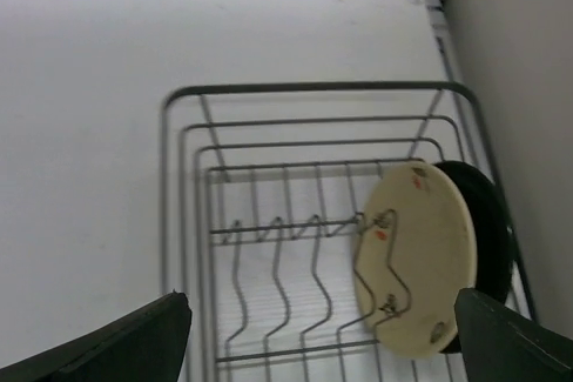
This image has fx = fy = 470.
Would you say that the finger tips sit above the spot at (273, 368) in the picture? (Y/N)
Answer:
Y
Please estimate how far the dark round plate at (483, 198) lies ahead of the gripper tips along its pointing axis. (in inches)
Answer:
5.9 inches
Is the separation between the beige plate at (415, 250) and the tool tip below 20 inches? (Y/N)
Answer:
Y
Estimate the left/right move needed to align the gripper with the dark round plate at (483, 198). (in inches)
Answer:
4.2 inches to the right
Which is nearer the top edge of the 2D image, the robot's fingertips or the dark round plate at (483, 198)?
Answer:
the dark round plate at (483, 198)
